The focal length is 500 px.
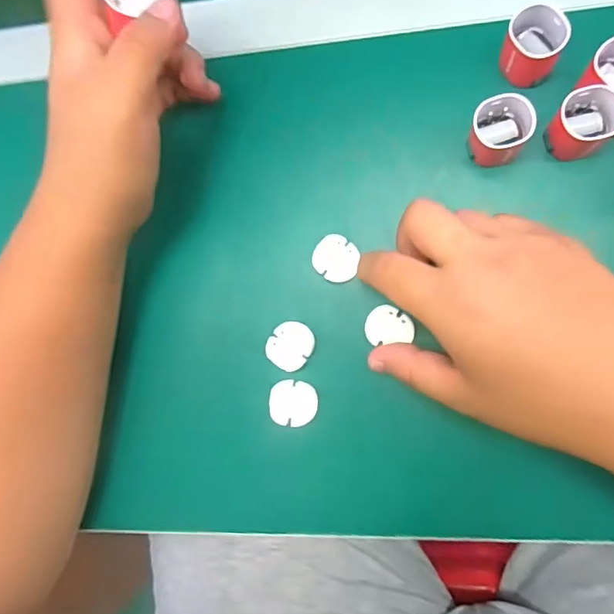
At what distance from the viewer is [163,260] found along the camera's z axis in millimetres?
309

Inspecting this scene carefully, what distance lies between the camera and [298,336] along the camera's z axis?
29.4 cm

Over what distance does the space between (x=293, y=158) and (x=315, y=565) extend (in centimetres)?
30.3

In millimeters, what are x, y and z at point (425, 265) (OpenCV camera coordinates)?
(55, -20, 227)

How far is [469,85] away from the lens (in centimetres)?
27.7

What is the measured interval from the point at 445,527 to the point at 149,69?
290 mm

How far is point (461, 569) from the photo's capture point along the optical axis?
1.975ft

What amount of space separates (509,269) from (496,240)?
0.016m

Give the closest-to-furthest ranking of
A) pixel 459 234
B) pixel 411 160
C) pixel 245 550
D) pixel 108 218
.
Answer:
pixel 459 234
pixel 108 218
pixel 411 160
pixel 245 550

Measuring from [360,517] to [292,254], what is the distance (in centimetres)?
16.4

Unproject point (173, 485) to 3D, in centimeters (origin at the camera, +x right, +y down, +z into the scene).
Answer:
(-7.9, 10.5, 31.5)

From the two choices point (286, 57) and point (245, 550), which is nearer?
point (286, 57)

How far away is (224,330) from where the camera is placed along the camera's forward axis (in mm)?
317

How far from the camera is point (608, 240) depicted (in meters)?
0.266

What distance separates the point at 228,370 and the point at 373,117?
0.181m

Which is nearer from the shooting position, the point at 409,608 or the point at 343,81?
the point at 343,81

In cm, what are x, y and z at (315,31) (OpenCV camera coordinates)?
(0.5, -17.3, 29.5)

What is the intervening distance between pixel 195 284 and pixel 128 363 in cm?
6.2

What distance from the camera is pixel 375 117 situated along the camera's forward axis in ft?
0.967

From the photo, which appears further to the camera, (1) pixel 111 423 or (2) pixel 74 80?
(1) pixel 111 423

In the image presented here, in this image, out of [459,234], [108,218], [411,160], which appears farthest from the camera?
[411,160]

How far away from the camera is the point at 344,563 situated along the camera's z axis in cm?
40.6

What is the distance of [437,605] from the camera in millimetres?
441
